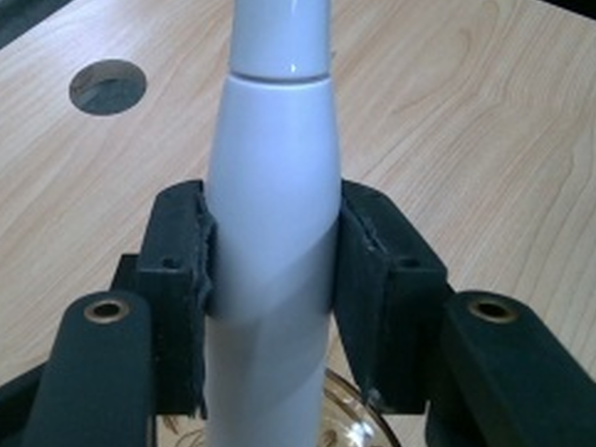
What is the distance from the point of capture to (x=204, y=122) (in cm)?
31.4

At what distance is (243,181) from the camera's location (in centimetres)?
8.9

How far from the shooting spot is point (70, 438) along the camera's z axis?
0.05m

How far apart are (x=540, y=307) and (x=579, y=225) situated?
0.06 m

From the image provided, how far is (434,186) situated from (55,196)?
0.21 m

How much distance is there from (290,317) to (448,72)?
297 millimetres

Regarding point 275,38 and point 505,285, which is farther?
point 505,285

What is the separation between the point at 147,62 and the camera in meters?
0.34

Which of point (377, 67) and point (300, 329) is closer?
point (300, 329)

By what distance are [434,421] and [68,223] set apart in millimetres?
237

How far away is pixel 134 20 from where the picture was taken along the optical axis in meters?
0.36

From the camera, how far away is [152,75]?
1.083ft

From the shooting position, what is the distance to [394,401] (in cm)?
8.5

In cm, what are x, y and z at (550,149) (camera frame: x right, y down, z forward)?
(14.1, -4.3, 32.8)

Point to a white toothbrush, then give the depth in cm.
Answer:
(275, 206), 9.0 cm

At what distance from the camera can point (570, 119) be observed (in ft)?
1.12

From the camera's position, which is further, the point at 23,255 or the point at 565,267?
the point at 565,267

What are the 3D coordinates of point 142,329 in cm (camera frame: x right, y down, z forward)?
(-2.0, 1.3, 6.7)
